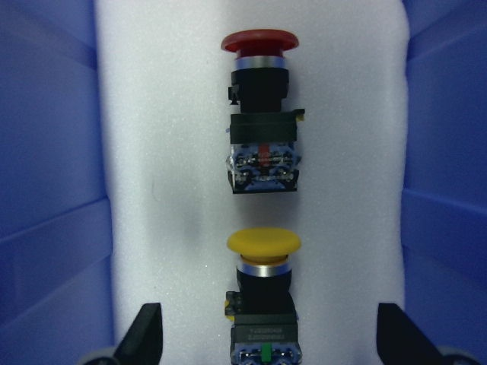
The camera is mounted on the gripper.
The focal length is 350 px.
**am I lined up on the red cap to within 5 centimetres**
no

